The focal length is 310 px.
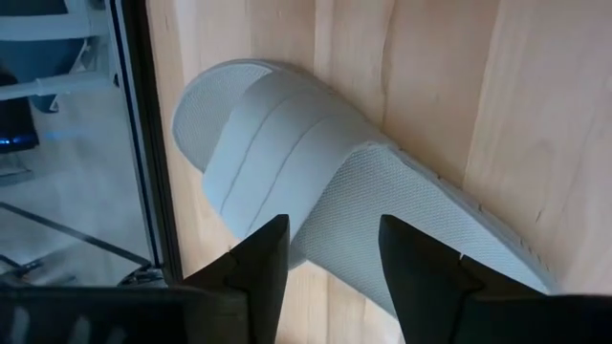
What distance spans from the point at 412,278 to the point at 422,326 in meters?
0.011

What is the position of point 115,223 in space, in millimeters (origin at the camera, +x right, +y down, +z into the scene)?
(-1250, 312, 1984)

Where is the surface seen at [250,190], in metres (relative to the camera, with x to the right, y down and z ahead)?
(-0.033, 0.009, 0.174)

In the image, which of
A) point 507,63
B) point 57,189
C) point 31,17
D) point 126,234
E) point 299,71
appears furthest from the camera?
point 57,189

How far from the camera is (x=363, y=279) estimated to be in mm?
202

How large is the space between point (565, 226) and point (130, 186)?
2.016 metres

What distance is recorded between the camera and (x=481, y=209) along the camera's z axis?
16.8 cm

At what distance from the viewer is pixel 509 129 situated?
159 millimetres

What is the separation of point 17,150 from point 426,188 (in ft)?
10.052

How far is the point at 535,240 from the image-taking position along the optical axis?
0.552ft

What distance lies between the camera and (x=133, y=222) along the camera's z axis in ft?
6.151

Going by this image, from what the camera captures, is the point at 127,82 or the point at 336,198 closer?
the point at 336,198

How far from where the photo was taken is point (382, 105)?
0.602 ft

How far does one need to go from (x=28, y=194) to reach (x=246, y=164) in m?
3.235

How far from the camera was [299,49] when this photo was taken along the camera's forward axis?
7.74 inches

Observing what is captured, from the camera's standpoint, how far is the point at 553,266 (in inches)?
6.63

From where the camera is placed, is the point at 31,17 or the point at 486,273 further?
the point at 31,17

